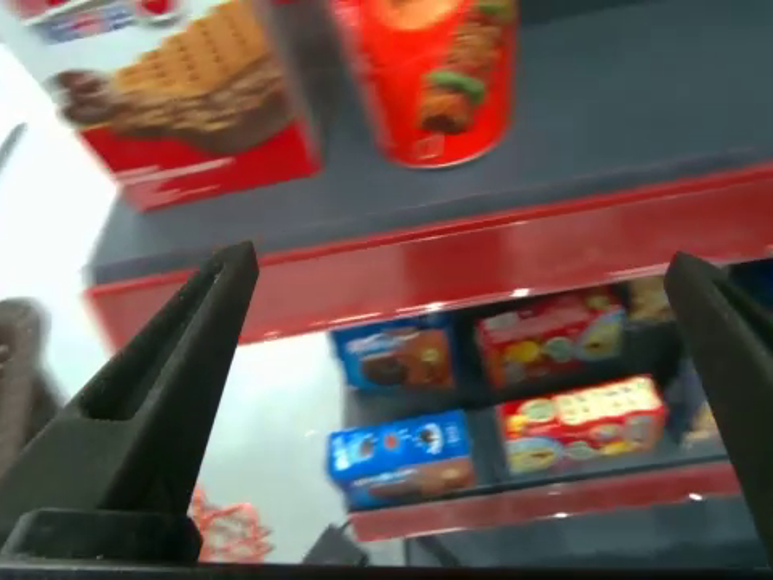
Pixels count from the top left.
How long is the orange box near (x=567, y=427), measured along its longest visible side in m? 0.155 metres.
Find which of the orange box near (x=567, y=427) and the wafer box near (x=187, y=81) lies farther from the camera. The orange box.
